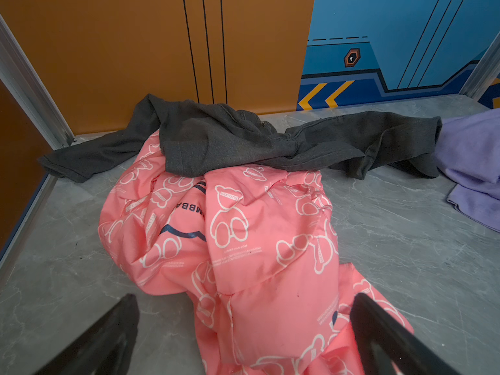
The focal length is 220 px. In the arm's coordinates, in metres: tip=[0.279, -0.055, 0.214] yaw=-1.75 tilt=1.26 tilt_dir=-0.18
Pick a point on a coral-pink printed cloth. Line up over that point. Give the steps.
Coral-pink printed cloth: pixel (229, 237)
Going straight down, the gripper lands at: (245, 358)
Gap right in the picture ≈ -0.016 m
Gap up in the picture ≈ 0.082 m
Picture right, in the arm's axes = (cos(yaw), sin(yaw)) = (cos(-1.75), sin(-1.75)) = (-0.178, -0.984)
Picture up, in the arm's axes = (-sin(yaw), cos(yaw)) = (0.984, -0.178)
Move = gap right * picture right + gap up * picture up = -0.016 * (-0.178, -0.984) + 0.082 * (0.984, -0.178) = (0.084, 0.001) m
Target = tip + move = (0.279, -0.055) + (0.084, 0.001) = (0.363, -0.054) m
Length of the move = sqrt(0.084^2 + 0.001^2) = 0.084 m
Lined up before moving (within 0.02 m)? 0.084 >= 0.02, so no
